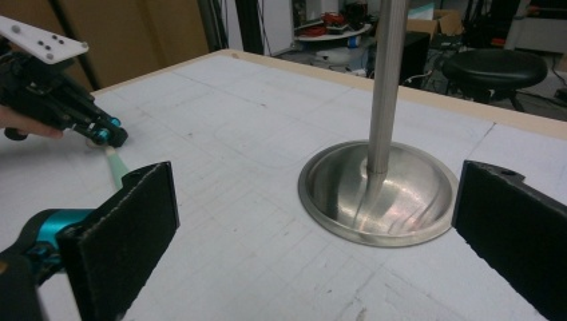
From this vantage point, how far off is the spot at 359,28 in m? 2.681 m
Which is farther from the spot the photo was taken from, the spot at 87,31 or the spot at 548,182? the spot at 87,31
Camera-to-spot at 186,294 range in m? 0.204 m
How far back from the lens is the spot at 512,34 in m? 1.477 m
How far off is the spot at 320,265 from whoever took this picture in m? 0.212 m
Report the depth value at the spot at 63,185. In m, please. 0.331 m
